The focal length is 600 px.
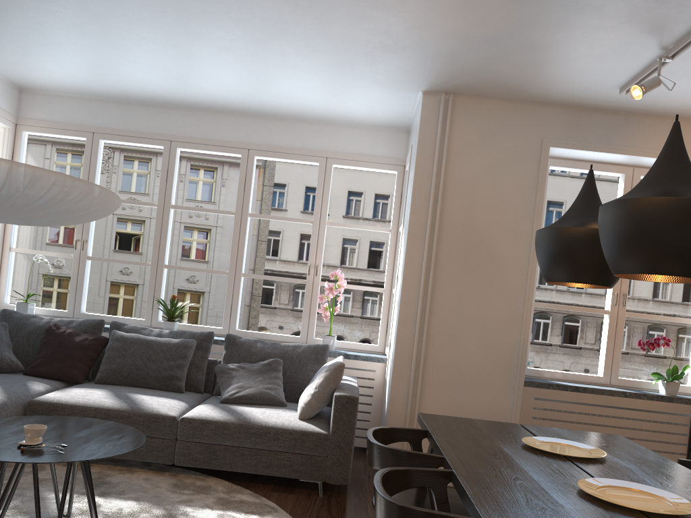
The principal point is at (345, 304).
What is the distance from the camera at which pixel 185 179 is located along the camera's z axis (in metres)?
60.7

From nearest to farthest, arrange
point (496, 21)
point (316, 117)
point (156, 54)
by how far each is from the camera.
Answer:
point (496, 21) → point (156, 54) → point (316, 117)

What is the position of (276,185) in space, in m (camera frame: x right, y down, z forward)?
(-7.05, -12.04, 60.86)

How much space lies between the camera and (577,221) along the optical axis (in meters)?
2.53

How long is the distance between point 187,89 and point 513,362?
331 cm

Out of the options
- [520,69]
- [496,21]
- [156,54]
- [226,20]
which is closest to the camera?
[496,21]

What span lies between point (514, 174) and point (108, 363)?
10.7 feet

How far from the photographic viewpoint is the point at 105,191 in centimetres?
286

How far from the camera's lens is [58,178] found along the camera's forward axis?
8.43 ft

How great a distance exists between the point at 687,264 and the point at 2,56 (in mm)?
4852

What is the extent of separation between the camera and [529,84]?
3941 mm

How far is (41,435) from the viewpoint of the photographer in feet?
8.46

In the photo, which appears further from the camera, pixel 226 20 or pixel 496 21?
pixel 226 20

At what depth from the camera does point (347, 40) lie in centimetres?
358

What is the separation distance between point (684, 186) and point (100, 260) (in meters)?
4.69

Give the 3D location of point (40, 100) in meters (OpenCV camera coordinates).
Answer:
(-2.69, -1.79, 5.27)

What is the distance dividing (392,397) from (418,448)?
4.86 ft

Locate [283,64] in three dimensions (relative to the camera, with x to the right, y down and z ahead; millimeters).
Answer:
(-420, -1628, 4056)

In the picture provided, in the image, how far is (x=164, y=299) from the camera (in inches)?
2379

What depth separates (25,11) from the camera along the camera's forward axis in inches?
144

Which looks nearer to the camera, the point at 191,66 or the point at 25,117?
the point at 191,66

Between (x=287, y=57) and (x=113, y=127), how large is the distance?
2.13m

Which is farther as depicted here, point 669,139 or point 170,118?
point 170,118
